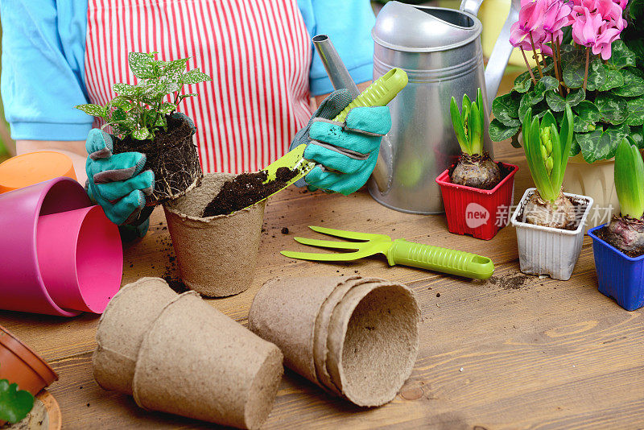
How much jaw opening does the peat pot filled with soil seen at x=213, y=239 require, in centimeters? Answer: 9.6
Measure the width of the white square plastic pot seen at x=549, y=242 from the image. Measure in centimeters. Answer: 8.3
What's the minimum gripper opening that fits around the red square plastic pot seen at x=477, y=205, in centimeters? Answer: 8.0
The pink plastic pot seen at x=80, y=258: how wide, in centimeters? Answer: 11.0
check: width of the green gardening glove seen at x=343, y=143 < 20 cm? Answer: Yes
